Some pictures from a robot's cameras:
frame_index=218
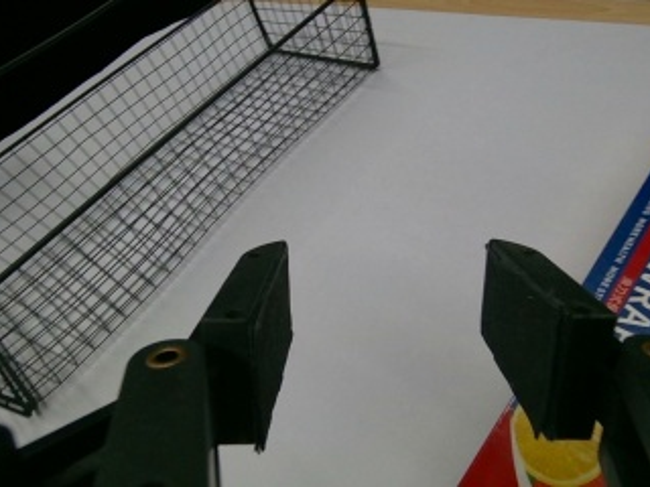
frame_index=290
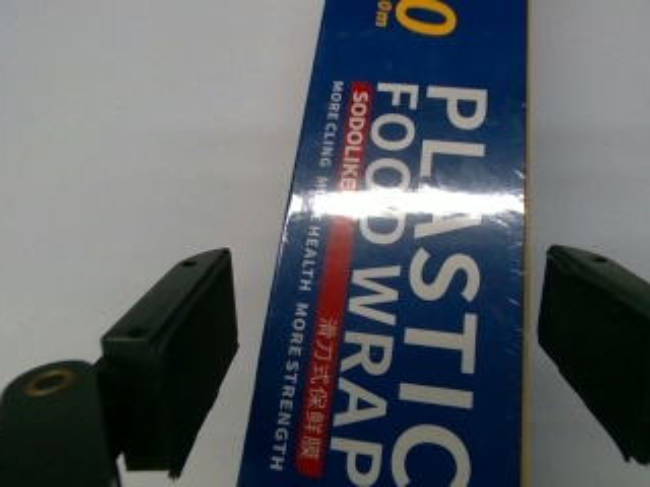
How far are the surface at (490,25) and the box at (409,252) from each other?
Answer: 0.062 m
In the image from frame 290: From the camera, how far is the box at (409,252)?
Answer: 0.091 m
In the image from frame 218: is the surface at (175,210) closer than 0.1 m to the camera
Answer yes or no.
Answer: no
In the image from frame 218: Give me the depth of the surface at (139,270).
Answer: 0.324 m
